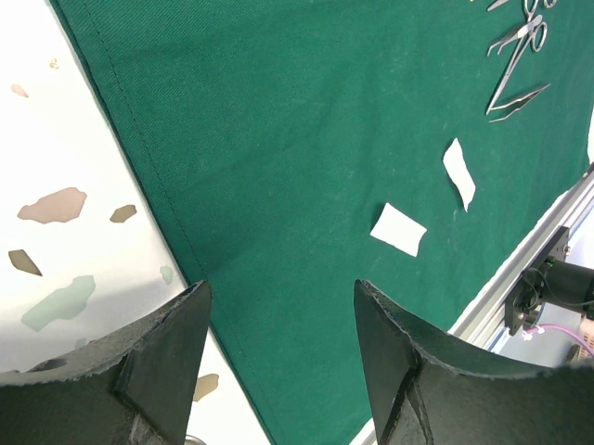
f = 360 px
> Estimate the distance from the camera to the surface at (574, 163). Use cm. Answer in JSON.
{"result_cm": 51.2}
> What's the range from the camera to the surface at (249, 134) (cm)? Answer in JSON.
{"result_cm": 16.7}
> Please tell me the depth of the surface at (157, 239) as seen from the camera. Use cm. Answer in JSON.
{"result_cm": 15.3}
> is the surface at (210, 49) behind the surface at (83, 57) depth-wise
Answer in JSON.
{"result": true}
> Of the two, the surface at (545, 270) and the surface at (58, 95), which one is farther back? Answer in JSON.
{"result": "surface at (545, 270)"}
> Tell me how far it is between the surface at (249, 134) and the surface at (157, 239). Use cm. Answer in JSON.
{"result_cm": 6.2}
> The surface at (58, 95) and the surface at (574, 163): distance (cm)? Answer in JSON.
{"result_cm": 61.5}
